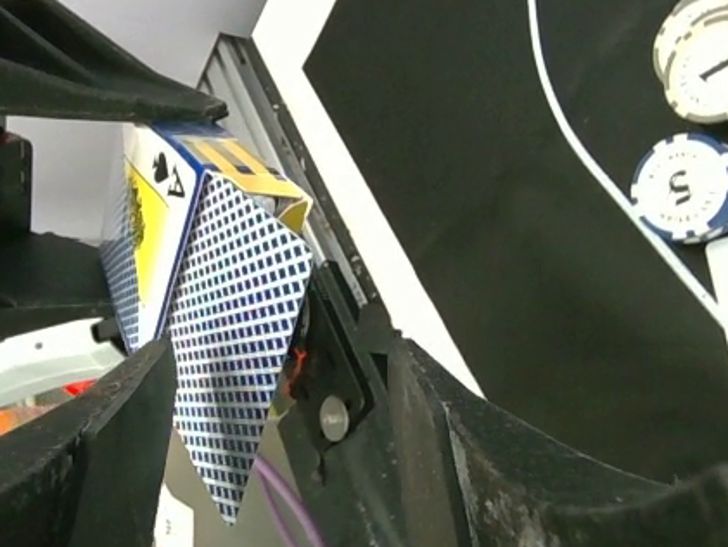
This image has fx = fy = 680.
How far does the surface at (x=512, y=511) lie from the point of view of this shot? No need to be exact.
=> It's 6 centimetres away.
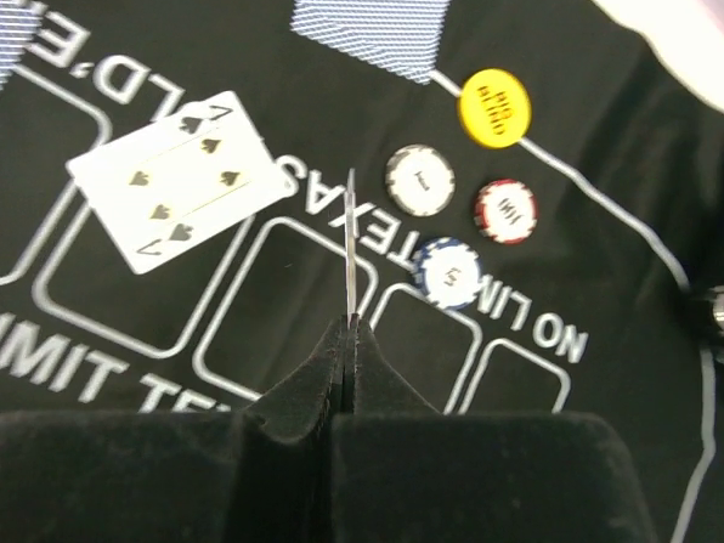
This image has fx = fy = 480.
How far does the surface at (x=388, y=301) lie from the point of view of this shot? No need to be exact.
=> It's 28 centimetres away.
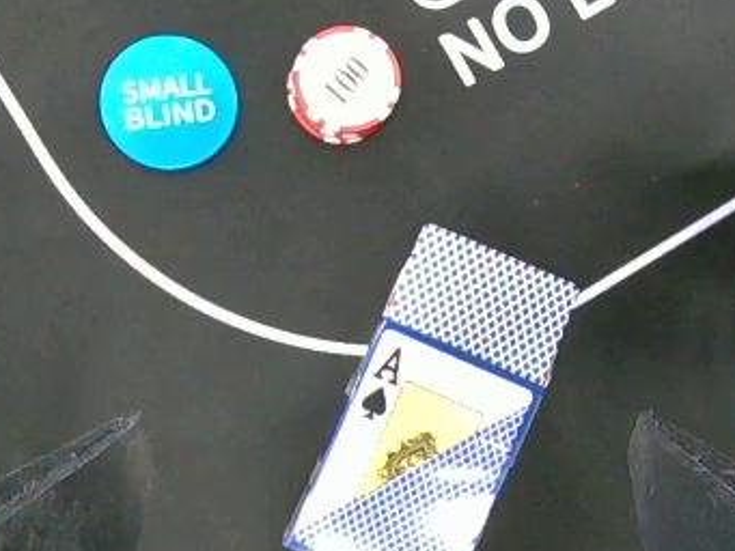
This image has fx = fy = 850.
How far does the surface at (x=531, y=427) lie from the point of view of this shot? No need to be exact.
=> It's 33 centimetres away.
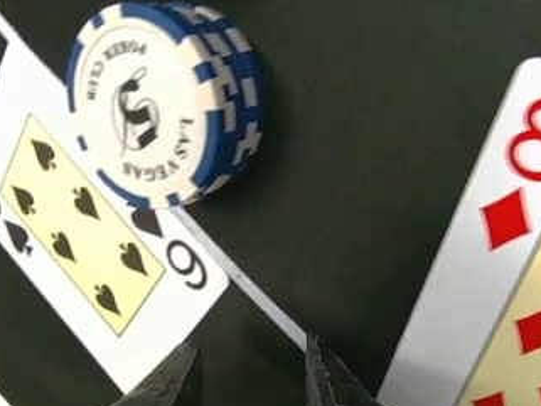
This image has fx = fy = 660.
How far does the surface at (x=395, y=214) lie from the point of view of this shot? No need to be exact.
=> It's 13 centimetres away.
